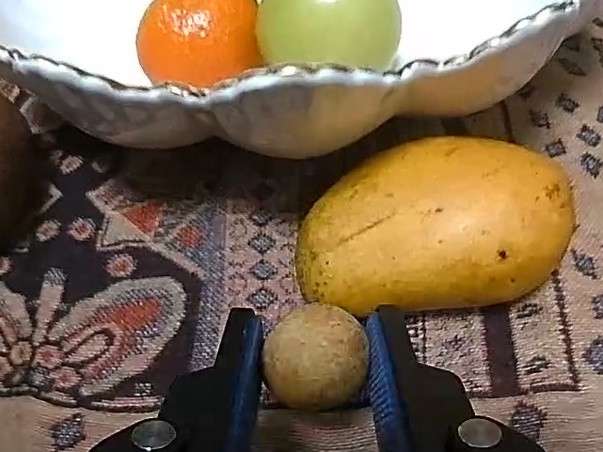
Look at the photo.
**Question:** Can you estimate how wide the yellow mango actually is (cm)? Just the number.
**Answer:** 4.5

**Question:** Please compute the straight-line distance between the small tan fruit at <316, 349> and the yellow mango at <442, 222>. Report lengths in cm. Just the number.
**Answer:** 4.4

**Question:** what depth is the yellow mango at
Report lengths in cm. Just the number.
**Answer:** 13.8

**Question:** Measure longest side of the yellow mango. Report lengths in cm. Just the number.
**Answer:** 7.3

